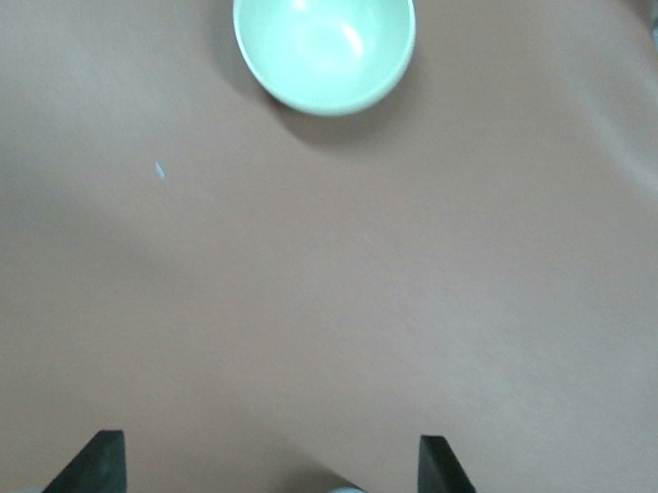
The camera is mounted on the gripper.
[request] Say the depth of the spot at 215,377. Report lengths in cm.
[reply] ~41.6cm
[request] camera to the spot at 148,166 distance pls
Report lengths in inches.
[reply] ~16.2in
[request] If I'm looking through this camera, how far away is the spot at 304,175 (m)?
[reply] ~0.427m
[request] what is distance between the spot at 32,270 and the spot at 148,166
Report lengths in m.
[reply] ~0.128m
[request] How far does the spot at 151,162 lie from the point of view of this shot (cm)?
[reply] ~41.0cm
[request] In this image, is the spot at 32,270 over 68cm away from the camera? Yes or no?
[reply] No
